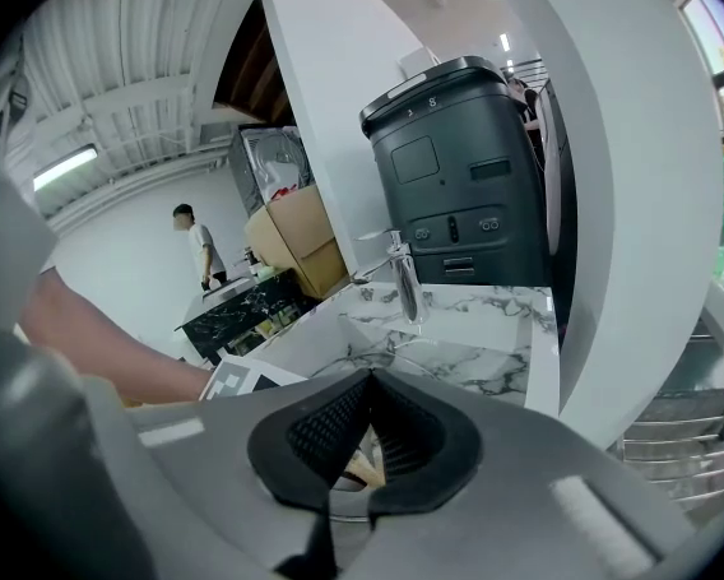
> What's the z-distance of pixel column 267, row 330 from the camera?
The depth is 128.4 centimetres.
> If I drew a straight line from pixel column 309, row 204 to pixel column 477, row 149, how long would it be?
They're about 65.4 centimetres apart.
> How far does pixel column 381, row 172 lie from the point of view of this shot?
Depth: 64.4 centimetres.
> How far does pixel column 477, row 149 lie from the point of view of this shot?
Its depth is about 39.9 centimetres.
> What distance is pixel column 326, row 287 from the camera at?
Somewhere near 89.2 centimetres.
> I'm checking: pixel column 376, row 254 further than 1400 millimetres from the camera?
Nope
